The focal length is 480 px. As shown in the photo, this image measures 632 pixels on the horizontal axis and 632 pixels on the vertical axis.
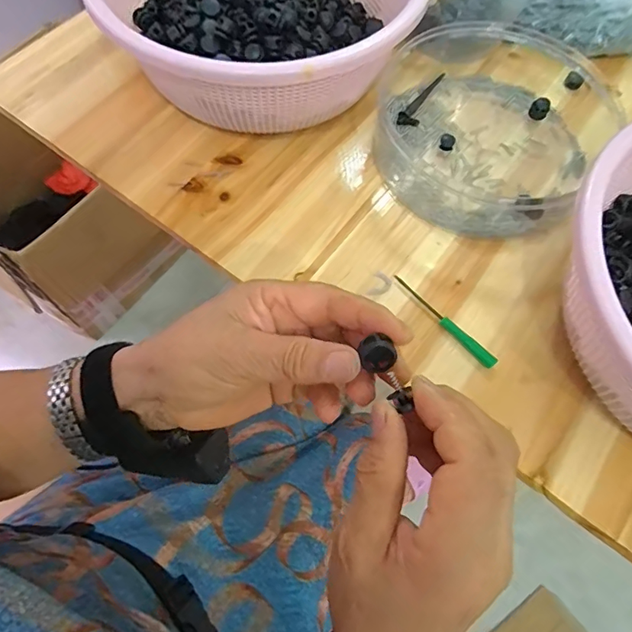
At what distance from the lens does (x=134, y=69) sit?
468mm

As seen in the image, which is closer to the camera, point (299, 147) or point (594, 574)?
point (299, 147)

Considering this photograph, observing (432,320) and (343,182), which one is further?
(343,182)

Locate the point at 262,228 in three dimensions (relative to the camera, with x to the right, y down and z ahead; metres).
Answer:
(-0.044, -0.073, 0.395)

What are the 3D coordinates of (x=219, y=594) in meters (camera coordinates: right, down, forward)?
(-0.082, 0.237, 0.404)

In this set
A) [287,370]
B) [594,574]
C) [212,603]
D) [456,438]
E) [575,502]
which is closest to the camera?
[456,438]

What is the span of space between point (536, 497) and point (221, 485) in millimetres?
818

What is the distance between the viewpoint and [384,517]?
7.62 inches

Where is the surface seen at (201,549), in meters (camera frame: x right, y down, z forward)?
(-0.102, 0.209, 0.425)

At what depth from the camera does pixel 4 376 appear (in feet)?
0.97

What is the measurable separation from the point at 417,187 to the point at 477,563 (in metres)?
0.32

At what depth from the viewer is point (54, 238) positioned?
2.714 ft

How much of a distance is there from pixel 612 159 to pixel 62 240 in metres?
0.82

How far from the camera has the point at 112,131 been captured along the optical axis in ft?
1.42

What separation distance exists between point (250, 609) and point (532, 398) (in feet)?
0.98

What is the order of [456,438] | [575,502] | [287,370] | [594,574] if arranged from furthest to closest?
[594,574], [575,502], [287,370], [456,438]

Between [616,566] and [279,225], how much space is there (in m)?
0.98

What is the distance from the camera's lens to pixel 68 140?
426 mm

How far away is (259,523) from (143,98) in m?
0.43

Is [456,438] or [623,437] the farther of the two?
[623,437]

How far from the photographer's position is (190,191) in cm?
40.9

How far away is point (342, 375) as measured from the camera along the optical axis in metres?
0.22

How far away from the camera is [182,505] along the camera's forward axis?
1.466ft
